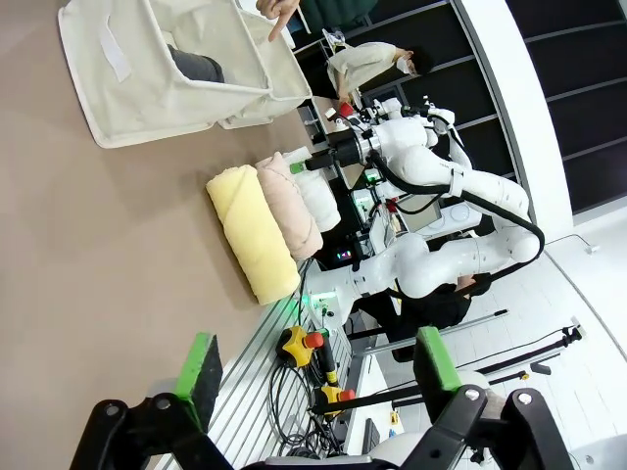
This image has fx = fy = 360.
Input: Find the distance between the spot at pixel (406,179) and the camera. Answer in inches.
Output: It's 30.9in away.
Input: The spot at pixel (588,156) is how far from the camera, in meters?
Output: Roughly 3.527m.
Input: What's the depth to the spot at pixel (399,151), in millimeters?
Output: 795mm from the camera.
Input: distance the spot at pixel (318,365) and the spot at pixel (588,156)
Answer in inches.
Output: That's roughly 181.8in.
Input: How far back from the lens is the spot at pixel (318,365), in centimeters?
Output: The camera is 96.2cm from the spot at pixel (318,365).
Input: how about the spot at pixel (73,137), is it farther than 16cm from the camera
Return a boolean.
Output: true
